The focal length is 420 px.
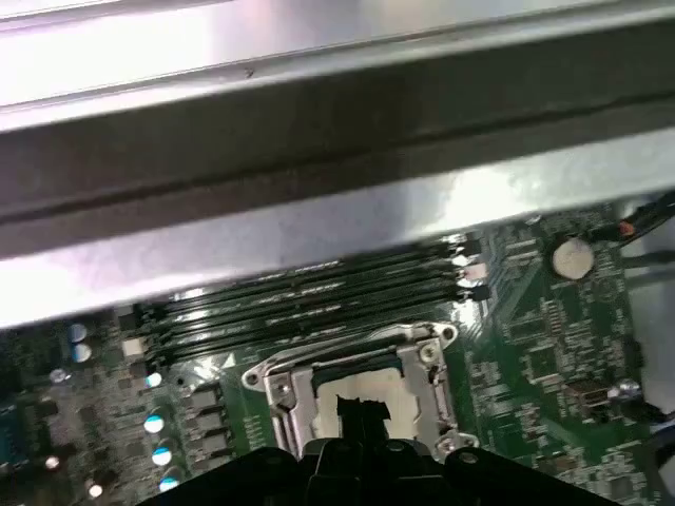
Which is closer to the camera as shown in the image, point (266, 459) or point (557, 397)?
point (266, 459)

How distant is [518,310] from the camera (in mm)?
215

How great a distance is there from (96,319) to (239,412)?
7.5cm

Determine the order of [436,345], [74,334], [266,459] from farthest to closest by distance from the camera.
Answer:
1. [436,345]
2. [74,334]
3. [266,459]

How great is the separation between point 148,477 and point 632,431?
0.820 feet

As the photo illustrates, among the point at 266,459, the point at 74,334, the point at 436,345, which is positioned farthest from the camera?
the point at 436,345

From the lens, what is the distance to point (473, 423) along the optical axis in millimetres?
213

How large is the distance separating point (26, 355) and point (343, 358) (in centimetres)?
13.8

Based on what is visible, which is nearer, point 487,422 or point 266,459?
point 266,459

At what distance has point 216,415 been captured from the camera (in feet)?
0.626

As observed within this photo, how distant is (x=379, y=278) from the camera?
201mm

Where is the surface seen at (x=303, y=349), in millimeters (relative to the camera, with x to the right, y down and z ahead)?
(-15, 42, 196)

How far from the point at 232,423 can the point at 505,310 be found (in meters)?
0.145

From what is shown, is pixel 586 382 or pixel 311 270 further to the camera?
pixel 586 382

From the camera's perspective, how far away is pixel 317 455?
108 mm

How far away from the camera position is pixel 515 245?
0.212 meters

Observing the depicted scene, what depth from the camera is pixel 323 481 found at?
0.091 metres

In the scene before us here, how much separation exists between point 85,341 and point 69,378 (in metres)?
0.018

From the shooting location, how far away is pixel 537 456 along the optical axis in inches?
8.64

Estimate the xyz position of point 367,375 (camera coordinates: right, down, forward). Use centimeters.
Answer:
(1.5, 5.5, 19.8)

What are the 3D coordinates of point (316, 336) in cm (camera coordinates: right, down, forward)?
(-0.9, 3.7, 19.7)

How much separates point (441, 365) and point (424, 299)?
0.033 meters

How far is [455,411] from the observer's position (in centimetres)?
21.1
